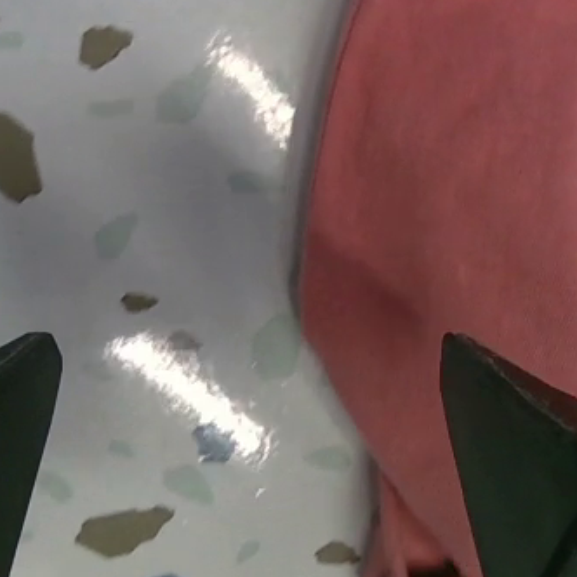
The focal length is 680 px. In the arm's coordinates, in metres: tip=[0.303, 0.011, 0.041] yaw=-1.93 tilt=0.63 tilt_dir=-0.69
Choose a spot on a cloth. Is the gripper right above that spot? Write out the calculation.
Cloth: at (572, 165)
Going straight down, the gripper lands at: (223, 301)
Offset right in the picture: about 0.081 m
Offset up in the picture: about 0.038 m
Picture right, in the arm's axes = (cos(yaw), sin(yaw)) = (cos(-1.93), sin(-1.93)) = (-0.352, -0.936)
Picture up, in the arm's axes = (-sin(yaw), cos(yaw)) = (0.936, -0.352)
Move = offset right * picture right + offset up * picture up = 0.081 * (-0.352, -0.936) + 0.038 * (0.936, -0.352) = (0.007, -0.089) m
New position = tip + move = (0.303, 0.011) + (0.007, -0.089) = (0.310, -0.078) m
Distance to move = sqrt(0.007^2 + (-0.089)^2) = 0.089 m
Lined up (within 0.02 m)? 0.089 >= 0.02, so no
